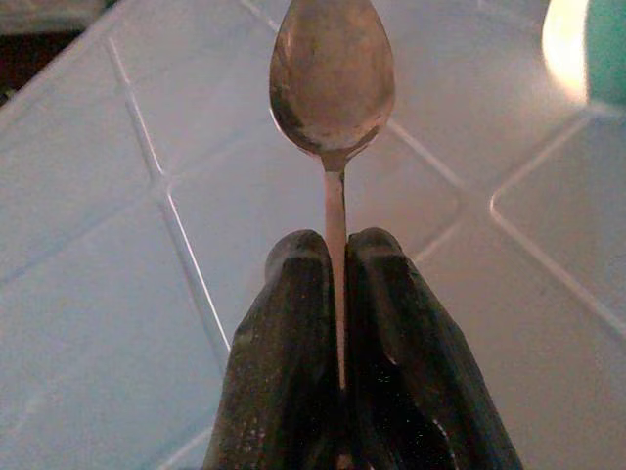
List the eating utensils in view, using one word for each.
Spoon
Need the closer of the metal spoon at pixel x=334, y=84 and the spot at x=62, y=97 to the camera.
the metal spoon at pixel x=334, y=84
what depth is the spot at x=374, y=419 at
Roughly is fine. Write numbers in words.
six centimetres
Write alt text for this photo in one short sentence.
Two black gripper fingers hold a metal spoon above a pale surface with crossing lines.
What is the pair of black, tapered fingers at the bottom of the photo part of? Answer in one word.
Gripper
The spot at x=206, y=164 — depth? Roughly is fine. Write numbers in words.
eighteen centimetres
